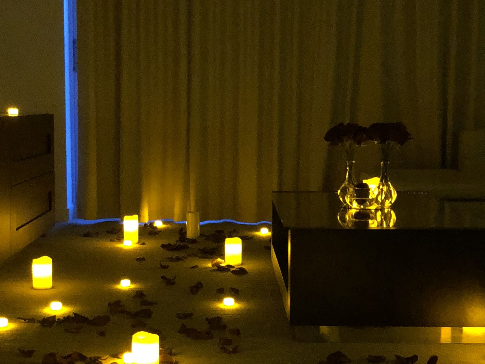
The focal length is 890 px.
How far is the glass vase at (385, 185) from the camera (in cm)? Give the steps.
Endpoints: (385, 142), (385, 212)
Physical size ≈ 25.2 cm
Apparent size = 212 − 142 = 70 px
Distance from the camera = focal length × physical size ÷ apparent size = 890 × 25.2 ÷ 70 = 320.4 cm
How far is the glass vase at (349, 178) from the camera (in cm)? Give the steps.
Endpoints: (352, 143), (344, 205)
Physical size ≈ 23.0 cm
Apparent size = √((352 − 344)² + (205 − 143)²) = 63 px
Distance from the camera = focal length × physical size ÷ apparent size = 890 × 23.0 ÷ 63 = 324.9 cm
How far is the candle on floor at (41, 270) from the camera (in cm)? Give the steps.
Endpoints: (42, 256), (43, 289)
Physical size ≈ 13.4 cm
Apparent size = √((43 − 42)² + (289 − 256)²) = 33 px
Distance from the camera = focal length × physical size ÷ apparent size = 890 × 13.4 ÷ 33 = 361.4 cm
